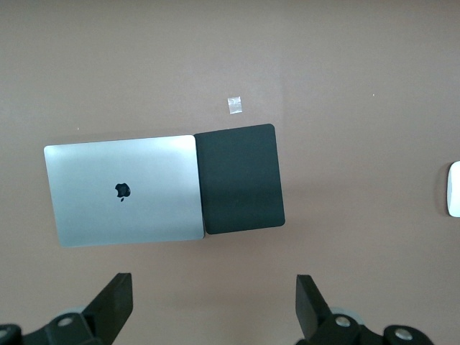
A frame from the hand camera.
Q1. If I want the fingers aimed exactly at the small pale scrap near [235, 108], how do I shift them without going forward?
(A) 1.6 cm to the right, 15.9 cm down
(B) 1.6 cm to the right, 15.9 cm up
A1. B

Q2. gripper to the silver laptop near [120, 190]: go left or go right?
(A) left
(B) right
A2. A

